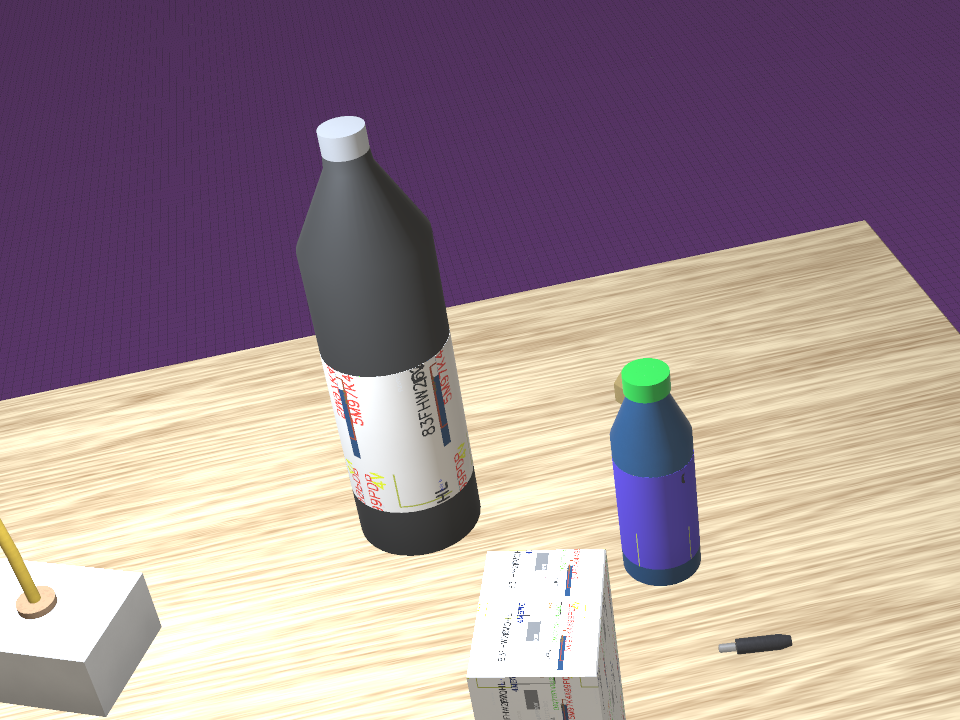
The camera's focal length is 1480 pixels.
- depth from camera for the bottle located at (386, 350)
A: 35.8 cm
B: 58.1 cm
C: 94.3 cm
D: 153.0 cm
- C
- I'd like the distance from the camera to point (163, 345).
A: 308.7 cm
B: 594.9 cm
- A
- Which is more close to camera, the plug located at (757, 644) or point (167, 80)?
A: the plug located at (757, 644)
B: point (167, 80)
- A
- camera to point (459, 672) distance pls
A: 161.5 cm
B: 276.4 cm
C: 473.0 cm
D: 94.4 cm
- D
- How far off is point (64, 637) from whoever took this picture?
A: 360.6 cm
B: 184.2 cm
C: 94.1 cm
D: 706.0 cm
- C
